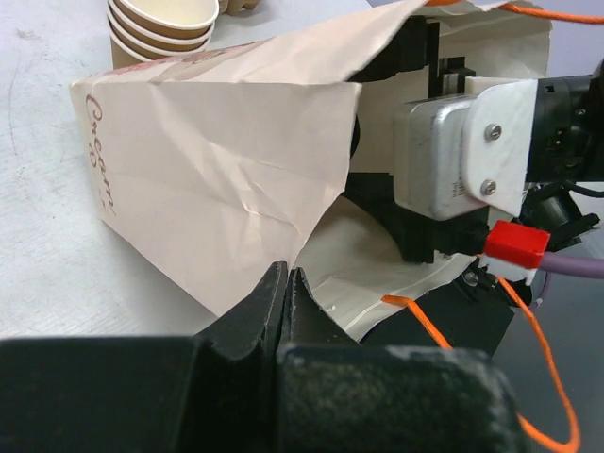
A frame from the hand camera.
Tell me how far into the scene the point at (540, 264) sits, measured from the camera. 132mm.
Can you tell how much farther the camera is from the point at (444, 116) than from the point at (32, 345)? 88mm.
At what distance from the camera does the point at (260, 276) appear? 162mm.
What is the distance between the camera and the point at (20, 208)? 304mm.
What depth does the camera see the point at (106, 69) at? 401mm.
